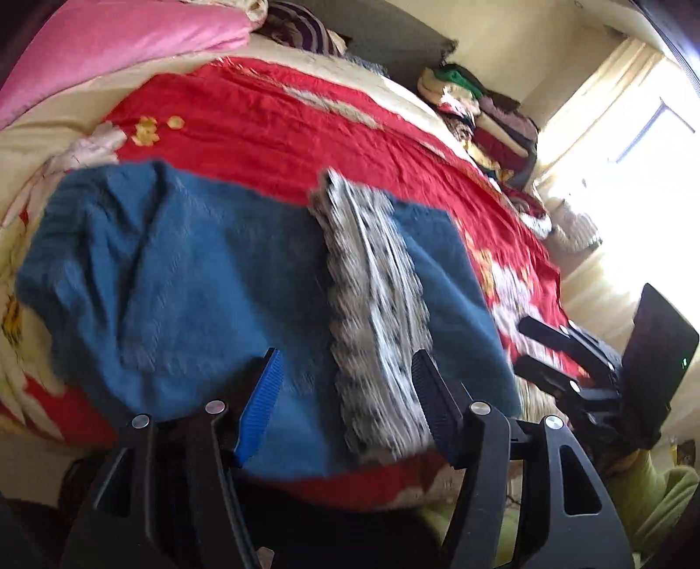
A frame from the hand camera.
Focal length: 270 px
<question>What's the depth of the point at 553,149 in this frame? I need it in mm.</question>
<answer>1293 mm from the camera.</answer>
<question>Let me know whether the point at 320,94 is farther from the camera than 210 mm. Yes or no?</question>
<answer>Yes</answer>
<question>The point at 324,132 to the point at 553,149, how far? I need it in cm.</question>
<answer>It comes to 195.4 cm.</answer>
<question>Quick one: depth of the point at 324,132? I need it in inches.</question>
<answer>11.9 in or so.</answer>
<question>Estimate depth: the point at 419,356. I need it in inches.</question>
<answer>Estimated at 4.2 in.</answer>
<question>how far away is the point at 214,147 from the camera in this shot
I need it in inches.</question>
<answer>It's 8.1 in away.</answer>
